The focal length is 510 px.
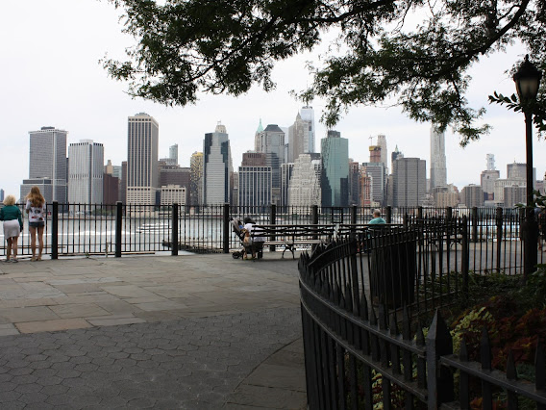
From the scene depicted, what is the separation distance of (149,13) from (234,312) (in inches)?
203

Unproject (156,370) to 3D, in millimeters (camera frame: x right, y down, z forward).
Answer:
(-985, 1391, 4295)

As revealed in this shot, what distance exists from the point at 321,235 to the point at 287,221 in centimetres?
227

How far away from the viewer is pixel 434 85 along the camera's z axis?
41.8 feet

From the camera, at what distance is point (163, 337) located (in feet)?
17.5

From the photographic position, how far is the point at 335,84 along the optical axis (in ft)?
38.8

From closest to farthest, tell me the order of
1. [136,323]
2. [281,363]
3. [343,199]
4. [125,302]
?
[281,363]
[136,323]
[125,302]
[343,199]

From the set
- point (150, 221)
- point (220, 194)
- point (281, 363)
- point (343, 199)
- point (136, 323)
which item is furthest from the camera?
point (220, 194)

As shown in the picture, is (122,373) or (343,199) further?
(343,199)

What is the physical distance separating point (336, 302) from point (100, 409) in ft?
7.07

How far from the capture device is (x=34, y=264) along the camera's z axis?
466 inches

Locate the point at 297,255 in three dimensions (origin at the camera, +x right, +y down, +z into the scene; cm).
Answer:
(75, 155, 1562)

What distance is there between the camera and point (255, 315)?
657 centimetres

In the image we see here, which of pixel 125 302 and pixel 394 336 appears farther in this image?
pixel 125 302

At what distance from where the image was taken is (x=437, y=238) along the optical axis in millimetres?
6438

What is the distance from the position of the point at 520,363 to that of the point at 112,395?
276 centimetres

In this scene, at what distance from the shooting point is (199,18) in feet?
25.5

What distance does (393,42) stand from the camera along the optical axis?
11354 mm

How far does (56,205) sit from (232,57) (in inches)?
272

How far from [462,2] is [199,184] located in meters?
67.9

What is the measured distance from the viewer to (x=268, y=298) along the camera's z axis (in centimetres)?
781

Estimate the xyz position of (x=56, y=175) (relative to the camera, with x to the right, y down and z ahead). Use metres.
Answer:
(-25.63, -3.46, 60.10)
